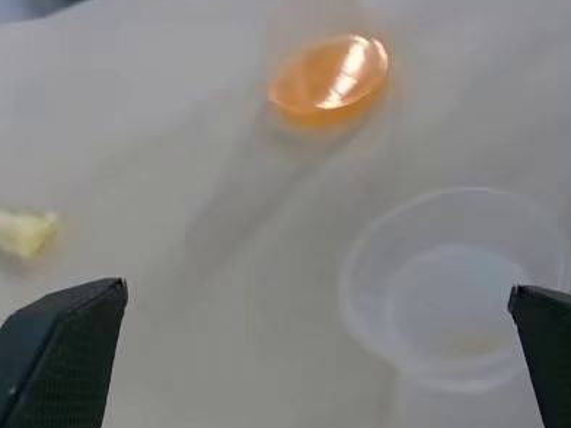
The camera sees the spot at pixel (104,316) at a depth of 9 cm.
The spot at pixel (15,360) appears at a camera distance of 6 cm.
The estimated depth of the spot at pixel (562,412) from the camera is 8 cm.
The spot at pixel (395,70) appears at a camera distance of 46 cm.
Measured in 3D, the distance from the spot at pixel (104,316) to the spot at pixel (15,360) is 2 cm.
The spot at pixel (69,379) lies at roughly 7 cm from the camera.
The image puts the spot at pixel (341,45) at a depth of 50 cm.
